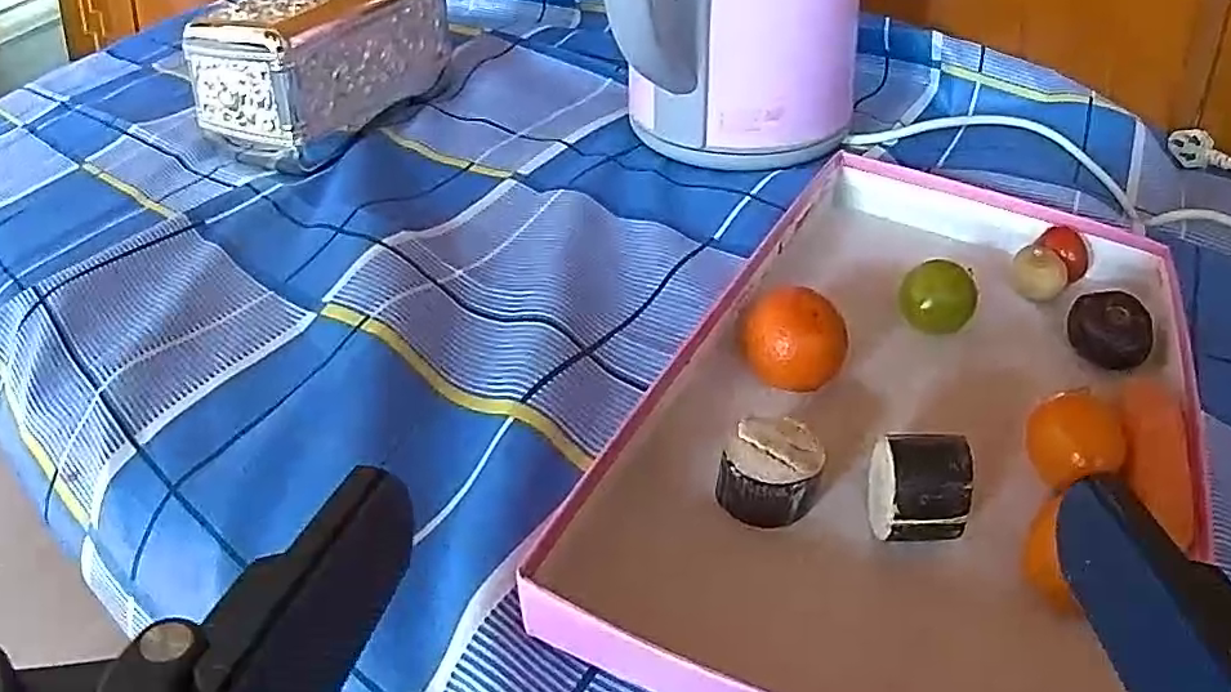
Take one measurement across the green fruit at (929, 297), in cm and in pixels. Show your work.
Actual span ≈ 3.4 cm
Endpoints: (897, 297), (976, 297)
Span in the image = 976 - 897 = 79 px
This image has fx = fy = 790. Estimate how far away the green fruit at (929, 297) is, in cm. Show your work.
Depth = focal length * actual span / span in the image = 790 * 3.4 / 79 = 34.0 cm
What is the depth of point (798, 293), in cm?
28.9
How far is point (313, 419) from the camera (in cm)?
25.9
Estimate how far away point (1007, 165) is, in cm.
48.1
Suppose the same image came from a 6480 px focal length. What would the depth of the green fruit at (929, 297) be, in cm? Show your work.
Depth = focal length * actual span / span in the image = 6480 * 3.4 / 79 = 278.9 cm
